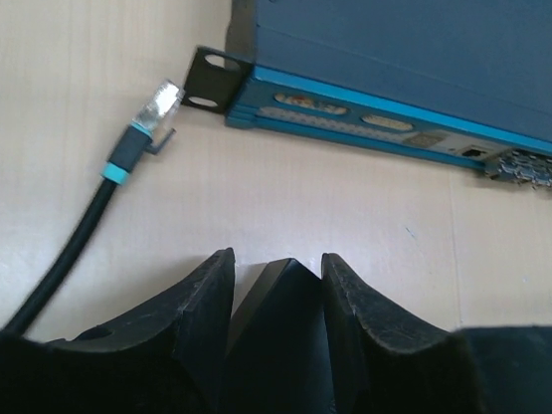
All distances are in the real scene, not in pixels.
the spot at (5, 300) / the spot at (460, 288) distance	20.3 centimeters
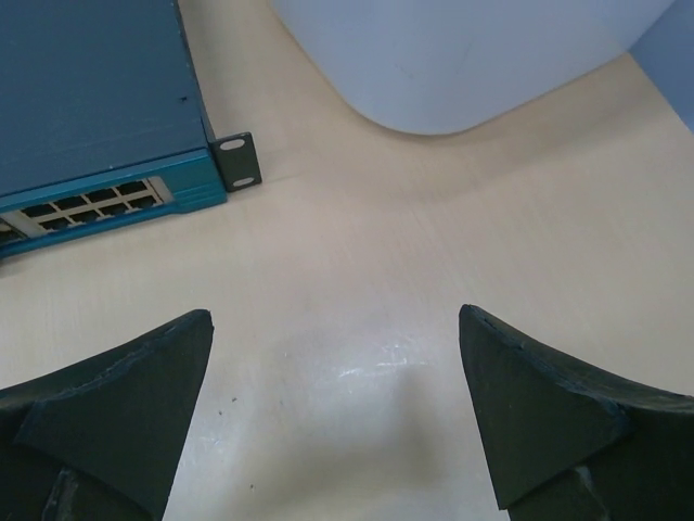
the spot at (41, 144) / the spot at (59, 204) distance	2.7 centimeters
